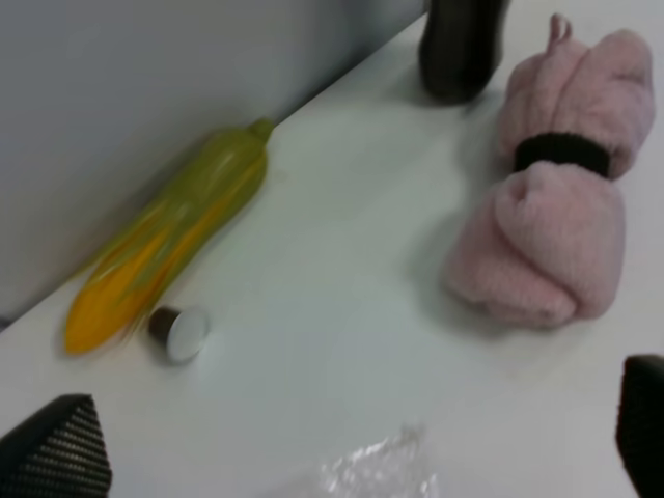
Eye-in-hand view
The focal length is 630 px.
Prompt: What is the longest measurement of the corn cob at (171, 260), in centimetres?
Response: 22.9 centimetres

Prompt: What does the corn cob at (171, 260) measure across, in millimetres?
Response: 46 millimetres

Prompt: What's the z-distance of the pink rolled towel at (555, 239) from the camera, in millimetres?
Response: 362 millimetres

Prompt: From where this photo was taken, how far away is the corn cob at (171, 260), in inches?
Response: 16.8 inches

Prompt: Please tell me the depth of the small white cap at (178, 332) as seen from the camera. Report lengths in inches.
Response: 16.2 inches

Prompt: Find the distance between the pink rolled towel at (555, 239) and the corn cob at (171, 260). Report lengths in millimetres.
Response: 244 millimetres

